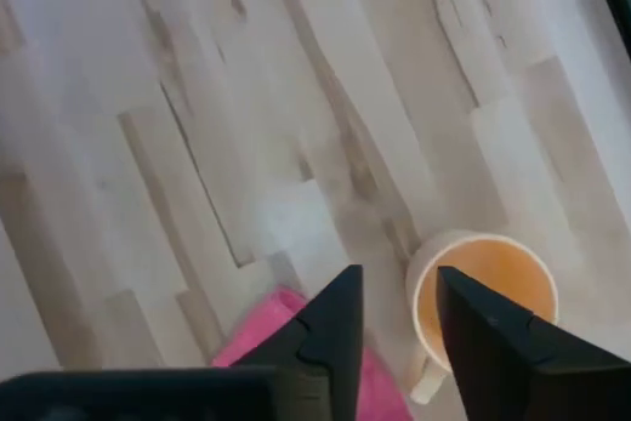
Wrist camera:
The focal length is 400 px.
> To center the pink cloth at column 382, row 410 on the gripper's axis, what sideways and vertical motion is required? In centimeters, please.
left: 0.3 and down: 19.6
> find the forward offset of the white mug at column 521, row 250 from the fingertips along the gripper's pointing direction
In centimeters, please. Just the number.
11.5
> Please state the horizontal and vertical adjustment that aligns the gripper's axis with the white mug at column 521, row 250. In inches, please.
right: 3.0 and down: 1.8
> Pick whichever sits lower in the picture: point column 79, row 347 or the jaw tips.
Point column 79, row 347
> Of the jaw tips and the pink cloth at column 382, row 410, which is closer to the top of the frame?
The jaw tips
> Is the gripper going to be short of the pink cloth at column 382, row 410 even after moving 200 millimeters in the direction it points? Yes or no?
No
